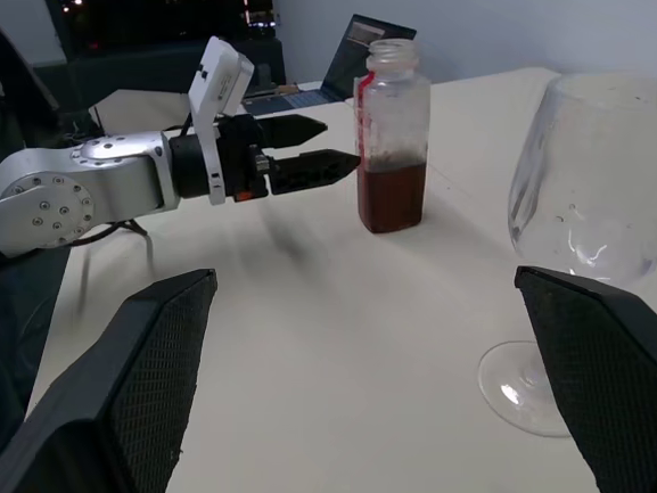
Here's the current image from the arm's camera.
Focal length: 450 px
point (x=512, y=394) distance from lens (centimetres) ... 27.0
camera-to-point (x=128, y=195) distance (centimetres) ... 33.0
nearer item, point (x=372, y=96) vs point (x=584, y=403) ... point (x=584, y=403)
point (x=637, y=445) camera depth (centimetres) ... 6.7
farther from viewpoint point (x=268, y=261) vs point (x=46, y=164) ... point (x=268, y=261)
